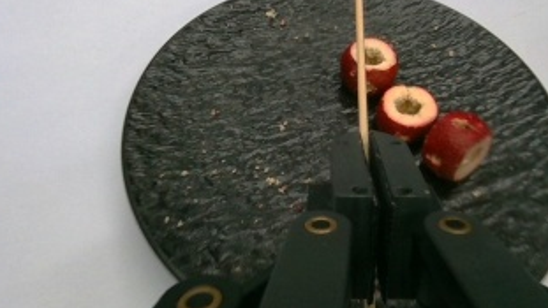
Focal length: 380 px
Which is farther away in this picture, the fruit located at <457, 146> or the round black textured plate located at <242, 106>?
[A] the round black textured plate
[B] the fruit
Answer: A
